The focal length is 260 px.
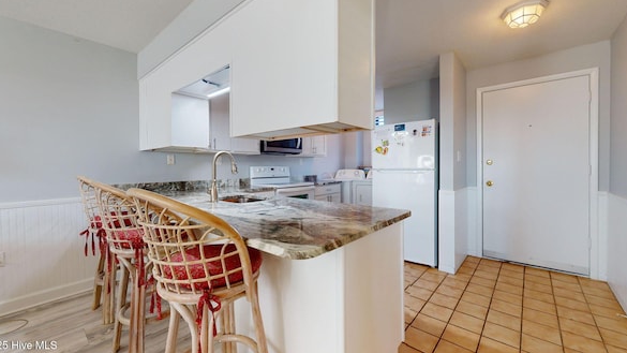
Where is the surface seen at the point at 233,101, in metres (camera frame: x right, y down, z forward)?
(-0.51, -0.48, 1.61)

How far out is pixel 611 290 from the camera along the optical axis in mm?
2250

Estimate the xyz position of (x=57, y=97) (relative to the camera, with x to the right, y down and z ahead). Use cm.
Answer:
(-224, -70, 226)

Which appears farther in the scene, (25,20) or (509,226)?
(509,226)

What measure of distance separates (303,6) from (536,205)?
3.17m

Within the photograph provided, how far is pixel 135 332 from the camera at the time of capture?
1.39 metres

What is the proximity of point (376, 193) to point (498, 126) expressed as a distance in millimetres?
1618

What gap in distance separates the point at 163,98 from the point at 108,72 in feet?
2.51

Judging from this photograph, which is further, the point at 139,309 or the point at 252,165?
the point at 252,165

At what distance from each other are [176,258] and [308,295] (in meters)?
0.58

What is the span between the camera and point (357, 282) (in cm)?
105

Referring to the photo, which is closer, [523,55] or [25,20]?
[25,20]

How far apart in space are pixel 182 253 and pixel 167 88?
1874mm

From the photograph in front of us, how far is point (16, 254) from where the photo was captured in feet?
6.99

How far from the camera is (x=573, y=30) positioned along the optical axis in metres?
2.20

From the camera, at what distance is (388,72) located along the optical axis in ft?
10.4

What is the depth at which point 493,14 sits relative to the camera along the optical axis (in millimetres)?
1969

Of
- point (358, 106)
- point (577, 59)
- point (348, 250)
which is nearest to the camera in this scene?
point (348, 250)

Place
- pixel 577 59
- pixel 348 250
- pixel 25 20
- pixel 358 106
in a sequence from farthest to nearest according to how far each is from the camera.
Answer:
pixel 577 59 → pixel 25 20 → pixel 358 106 → pixel 348 250

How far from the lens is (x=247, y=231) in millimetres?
1045

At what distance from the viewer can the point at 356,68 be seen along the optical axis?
120 cm

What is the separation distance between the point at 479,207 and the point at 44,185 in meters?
4.44

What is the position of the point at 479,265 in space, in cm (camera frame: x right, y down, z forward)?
(188, 100, 289)
